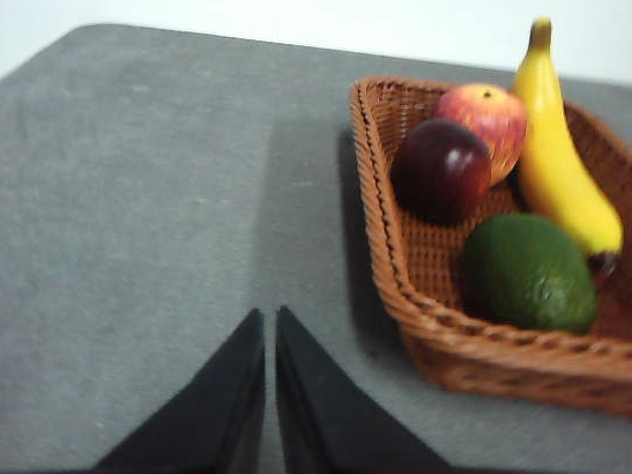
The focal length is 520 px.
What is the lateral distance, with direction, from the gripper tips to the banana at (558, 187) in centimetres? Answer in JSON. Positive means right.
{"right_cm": 18.8}
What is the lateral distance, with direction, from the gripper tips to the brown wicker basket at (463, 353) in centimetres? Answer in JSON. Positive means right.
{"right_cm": 7.5}
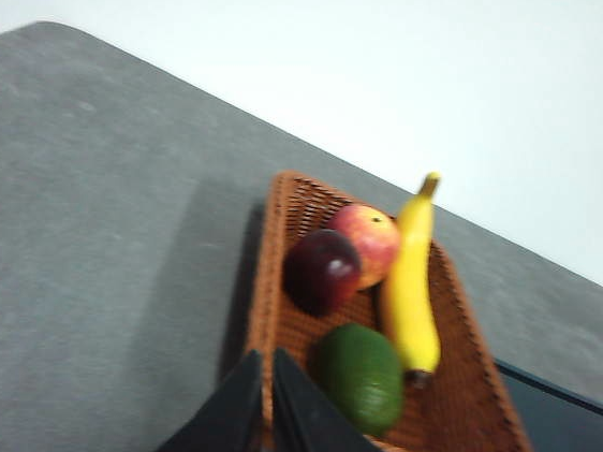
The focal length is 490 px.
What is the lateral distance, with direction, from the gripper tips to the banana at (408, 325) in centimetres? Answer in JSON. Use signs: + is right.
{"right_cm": 11.1}
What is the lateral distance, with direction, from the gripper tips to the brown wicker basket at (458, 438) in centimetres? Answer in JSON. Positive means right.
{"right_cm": 13.1}
